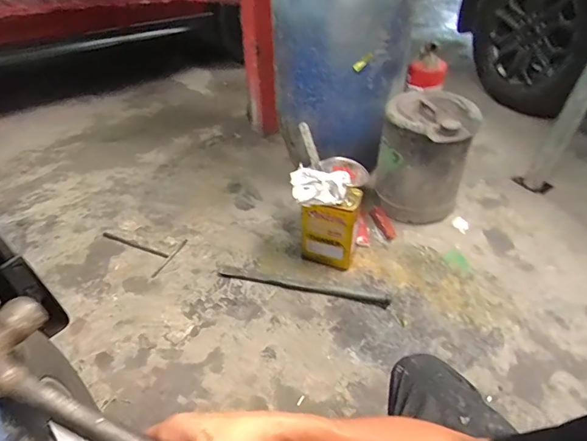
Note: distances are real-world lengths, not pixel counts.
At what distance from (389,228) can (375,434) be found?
3.677 feet

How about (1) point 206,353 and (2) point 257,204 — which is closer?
(1) point 206,353

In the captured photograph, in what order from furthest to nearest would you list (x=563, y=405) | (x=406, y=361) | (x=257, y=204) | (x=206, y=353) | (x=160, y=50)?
1. (x=160, y=50)
2. (x=257, y=204)
3. (x=206, y=353)
4. (x=563, y=405)
5. (x=406, y=361)

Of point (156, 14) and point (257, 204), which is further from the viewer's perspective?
point (156, 14)

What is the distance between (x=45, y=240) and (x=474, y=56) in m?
2.228

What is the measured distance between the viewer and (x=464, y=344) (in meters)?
1.091

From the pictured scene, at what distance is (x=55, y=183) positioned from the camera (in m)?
1.901

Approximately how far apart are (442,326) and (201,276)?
2.576 feet

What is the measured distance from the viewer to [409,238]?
4.753 feet

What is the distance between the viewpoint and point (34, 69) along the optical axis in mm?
2162

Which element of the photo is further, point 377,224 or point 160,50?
point 160,50

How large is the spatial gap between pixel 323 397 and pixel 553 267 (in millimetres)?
817

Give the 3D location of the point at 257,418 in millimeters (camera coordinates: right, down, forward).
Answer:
(-36, 196, 391)

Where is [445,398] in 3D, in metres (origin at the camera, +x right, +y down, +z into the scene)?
(0.255, 0.297, 0.661)

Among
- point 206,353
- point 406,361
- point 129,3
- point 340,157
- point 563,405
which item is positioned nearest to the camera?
point 406,361

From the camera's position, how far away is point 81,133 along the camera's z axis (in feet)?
8.049

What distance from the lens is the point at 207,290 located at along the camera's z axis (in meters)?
1.304

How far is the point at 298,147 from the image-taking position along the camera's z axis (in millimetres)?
1629

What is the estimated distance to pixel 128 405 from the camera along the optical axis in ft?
3.311

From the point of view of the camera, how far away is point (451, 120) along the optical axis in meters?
1.284

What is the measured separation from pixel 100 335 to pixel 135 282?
20.6 cm

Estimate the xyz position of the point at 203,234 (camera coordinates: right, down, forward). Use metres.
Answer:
(-0.350, 0.056, 1.538)

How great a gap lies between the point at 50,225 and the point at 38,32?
1.128 meters
